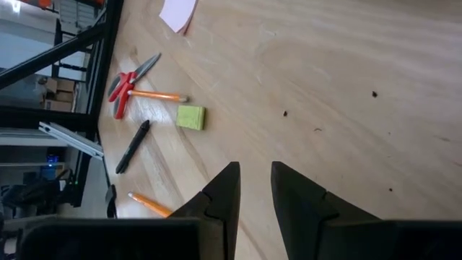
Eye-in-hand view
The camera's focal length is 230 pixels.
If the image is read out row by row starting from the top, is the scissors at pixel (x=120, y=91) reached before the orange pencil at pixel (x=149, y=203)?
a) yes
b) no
a
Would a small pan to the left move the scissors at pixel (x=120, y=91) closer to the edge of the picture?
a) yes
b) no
b
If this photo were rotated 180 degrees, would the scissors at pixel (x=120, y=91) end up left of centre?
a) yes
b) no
b
